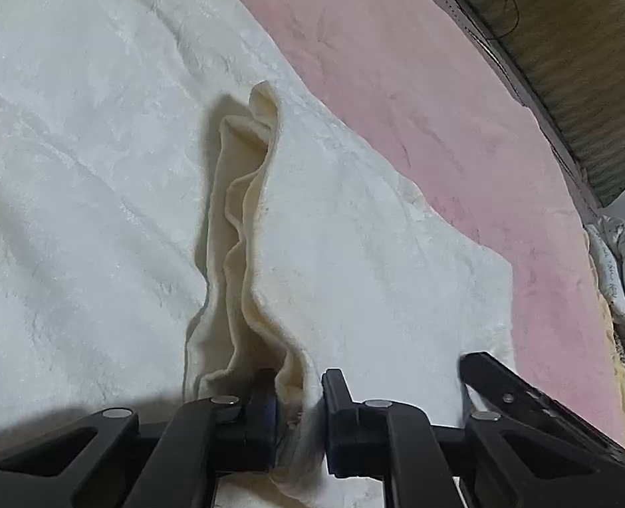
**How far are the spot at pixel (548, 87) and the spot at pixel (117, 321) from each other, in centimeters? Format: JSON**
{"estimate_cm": 185.3}

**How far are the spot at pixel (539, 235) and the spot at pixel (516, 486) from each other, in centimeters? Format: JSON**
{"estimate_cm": 54.0}

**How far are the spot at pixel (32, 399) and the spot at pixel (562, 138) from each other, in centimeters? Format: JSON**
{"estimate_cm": 206.8}

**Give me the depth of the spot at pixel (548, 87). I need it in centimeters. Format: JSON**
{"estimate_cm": 159.5}

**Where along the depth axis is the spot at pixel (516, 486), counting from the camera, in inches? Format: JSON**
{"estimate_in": 2.6}

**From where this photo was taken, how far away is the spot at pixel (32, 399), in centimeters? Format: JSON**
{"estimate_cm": 9.7}

